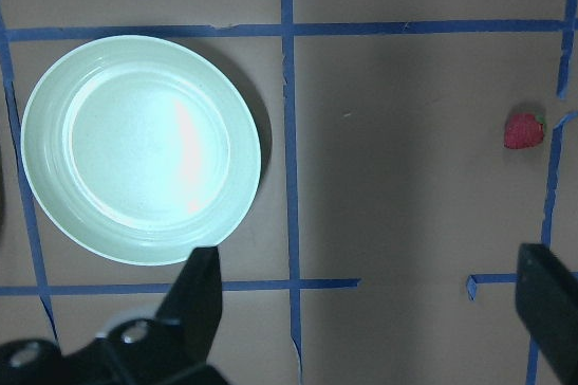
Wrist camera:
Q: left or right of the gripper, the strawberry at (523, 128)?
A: Right
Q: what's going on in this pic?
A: A gripper is over a brown surface marked with blue tape, with a pale round dish on the left and a small red fruit on the right.
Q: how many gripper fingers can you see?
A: Two gripper fingers are visible.
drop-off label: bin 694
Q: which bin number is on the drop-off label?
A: bin 694
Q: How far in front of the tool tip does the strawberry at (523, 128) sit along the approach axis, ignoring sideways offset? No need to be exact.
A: 265 mm
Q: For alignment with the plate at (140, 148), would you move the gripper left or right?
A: Left
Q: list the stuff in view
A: plate, strawberry, blue tape, black gripper fingers
